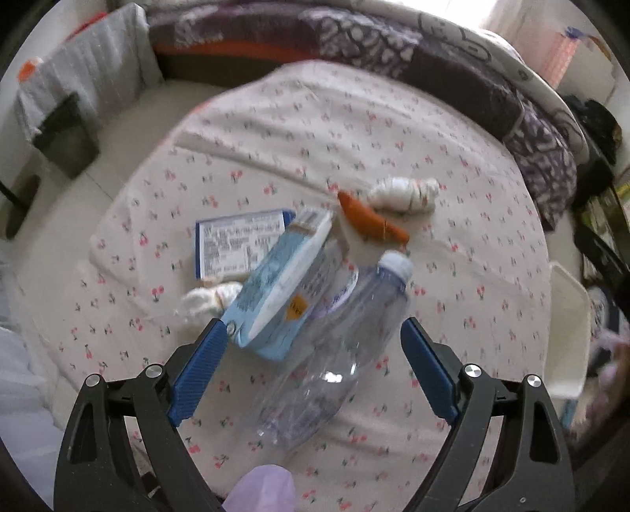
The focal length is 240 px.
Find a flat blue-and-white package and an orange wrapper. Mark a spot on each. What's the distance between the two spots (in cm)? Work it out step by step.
Flat blue-and-white package: at (236, 240), depth ≈ 20.7 cm
Orange wrapper: at (370, 221), depth ≈ 22.8 cm
Offset across the image ≈ 12.4 cm
Depth offset = 22.8 - 20.7 = 2.1 cm
Straight-line distance = √(offset across the image² + depth offset²) = √(12.4² + 2.1²) = 12.6 cm
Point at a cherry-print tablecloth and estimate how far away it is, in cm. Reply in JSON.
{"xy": [453, 166], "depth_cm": 28.9}
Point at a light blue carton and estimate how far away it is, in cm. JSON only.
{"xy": [276, 288], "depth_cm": 15.8}
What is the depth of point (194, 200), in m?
0.239
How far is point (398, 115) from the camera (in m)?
0.310
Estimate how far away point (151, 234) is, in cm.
21.9
